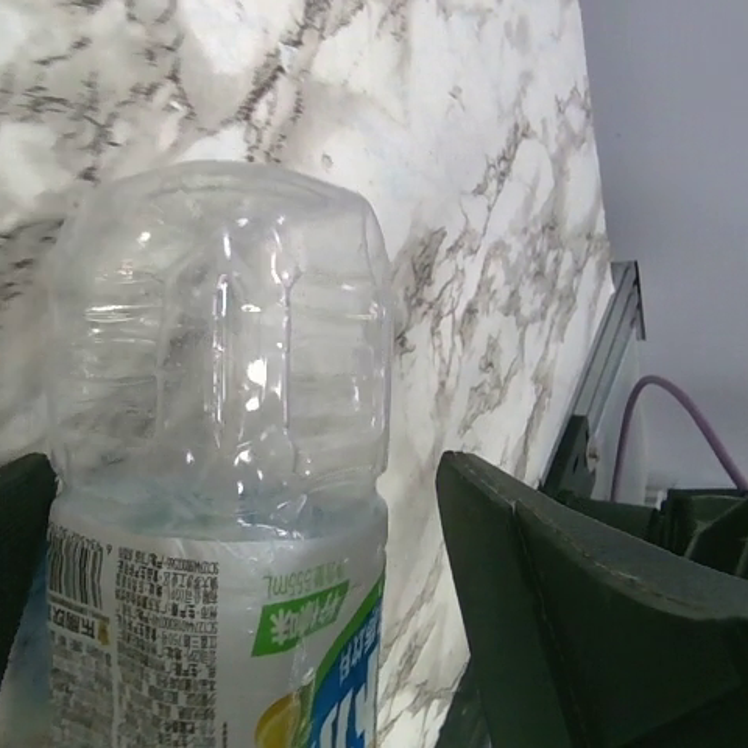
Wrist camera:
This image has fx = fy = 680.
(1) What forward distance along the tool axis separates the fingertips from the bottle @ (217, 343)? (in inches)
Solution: 0.7 in
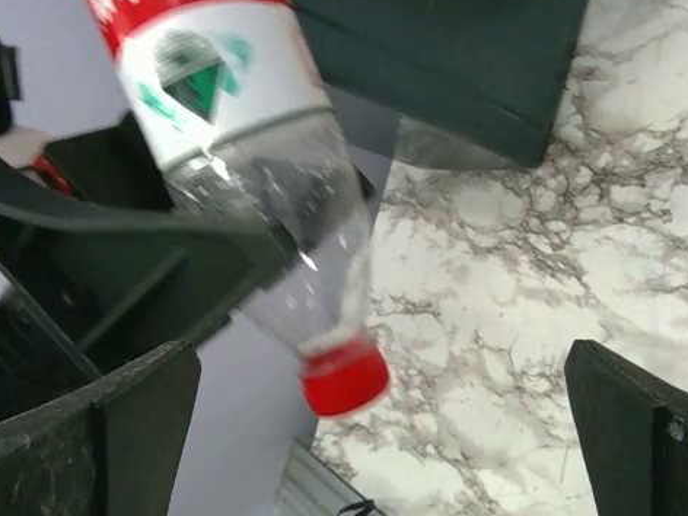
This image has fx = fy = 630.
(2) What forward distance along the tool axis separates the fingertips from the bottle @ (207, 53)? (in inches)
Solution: 3.5 in
